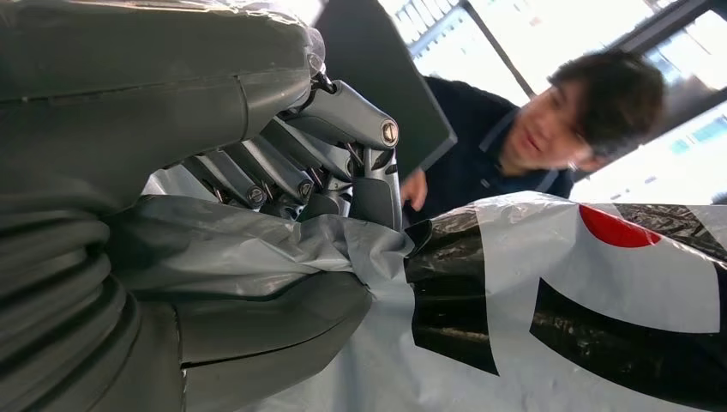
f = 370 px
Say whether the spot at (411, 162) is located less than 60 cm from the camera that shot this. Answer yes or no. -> Yes.
